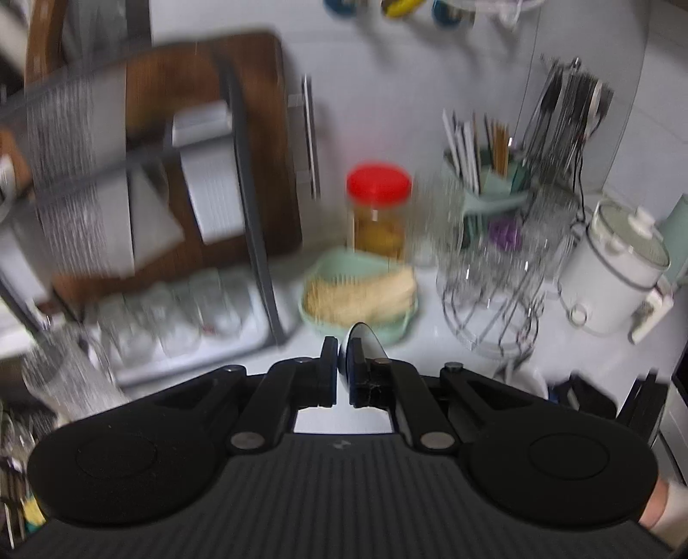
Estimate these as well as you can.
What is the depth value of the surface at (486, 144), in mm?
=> That's 516 millimetres.
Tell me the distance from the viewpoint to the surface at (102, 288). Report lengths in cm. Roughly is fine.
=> Roughly 34 centimetres from the viewpoint.
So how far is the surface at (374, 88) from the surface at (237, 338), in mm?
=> I'd say 388 millimetres.
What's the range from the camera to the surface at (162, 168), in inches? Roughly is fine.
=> Depth: 9 inches.
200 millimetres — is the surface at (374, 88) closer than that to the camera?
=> No
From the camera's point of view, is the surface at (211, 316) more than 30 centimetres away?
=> Yes
